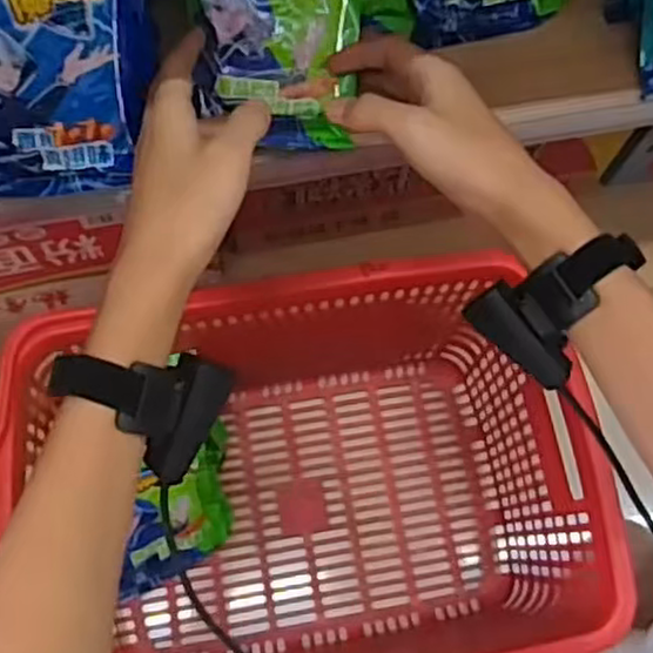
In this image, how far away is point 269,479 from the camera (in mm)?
898

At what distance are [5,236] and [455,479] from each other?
0.53m

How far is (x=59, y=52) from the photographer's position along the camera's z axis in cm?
49.1

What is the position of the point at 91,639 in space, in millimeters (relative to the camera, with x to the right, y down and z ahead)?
(-112, 148, 395)

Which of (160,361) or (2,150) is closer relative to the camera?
(160,361)

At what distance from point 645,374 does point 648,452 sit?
0.142ft

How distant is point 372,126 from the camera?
18.56 inches

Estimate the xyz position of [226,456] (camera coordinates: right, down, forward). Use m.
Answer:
(-0.109, 0.141, 0.904)

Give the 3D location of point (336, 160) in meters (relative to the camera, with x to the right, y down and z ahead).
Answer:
(0.007, -0.111, 0.551)

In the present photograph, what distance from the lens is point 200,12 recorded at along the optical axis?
0.53 m

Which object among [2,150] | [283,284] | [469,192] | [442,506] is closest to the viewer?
[469,192]

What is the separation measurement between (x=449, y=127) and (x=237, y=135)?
4.62 inches

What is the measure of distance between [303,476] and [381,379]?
5.37 inches

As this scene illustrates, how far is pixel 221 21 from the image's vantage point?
532mm

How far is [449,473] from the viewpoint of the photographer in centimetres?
91.2

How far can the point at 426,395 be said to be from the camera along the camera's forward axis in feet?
3.04

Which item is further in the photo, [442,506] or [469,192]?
[442,506]

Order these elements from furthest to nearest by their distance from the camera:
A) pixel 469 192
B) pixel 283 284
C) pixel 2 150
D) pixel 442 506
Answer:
1. pixel 442 506
2. pixel 283 284
3. pixel 2 150
4. pixel 469 192

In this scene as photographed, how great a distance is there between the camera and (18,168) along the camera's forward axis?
53.0 centimetres

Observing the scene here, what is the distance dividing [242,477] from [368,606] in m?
0.19

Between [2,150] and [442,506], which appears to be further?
[442,506]

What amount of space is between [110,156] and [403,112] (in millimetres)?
194

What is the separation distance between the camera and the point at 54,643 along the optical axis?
382mm
